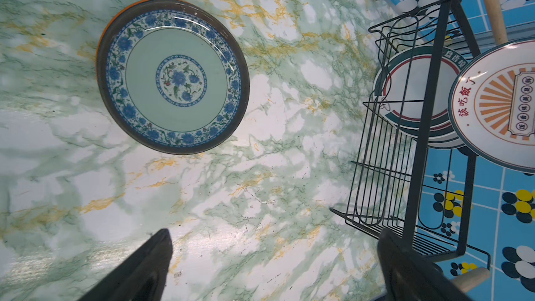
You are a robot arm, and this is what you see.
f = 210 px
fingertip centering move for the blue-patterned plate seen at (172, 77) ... Left 10.7 cm, up 2.4 cm
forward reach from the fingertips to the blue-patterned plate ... 16.2 cm
